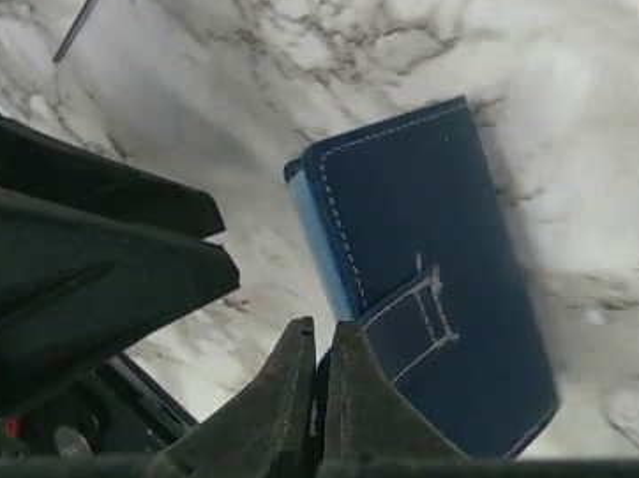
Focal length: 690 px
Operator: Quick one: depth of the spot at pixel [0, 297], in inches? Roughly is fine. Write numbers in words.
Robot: Seven inches
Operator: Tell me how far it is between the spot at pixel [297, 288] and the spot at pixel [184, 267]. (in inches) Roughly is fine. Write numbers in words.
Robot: Four inches
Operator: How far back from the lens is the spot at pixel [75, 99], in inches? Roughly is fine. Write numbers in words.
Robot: Thirteen inches
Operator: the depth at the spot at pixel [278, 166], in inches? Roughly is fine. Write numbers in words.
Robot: Eleven inches
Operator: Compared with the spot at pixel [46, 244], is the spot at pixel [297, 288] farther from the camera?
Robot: Yes
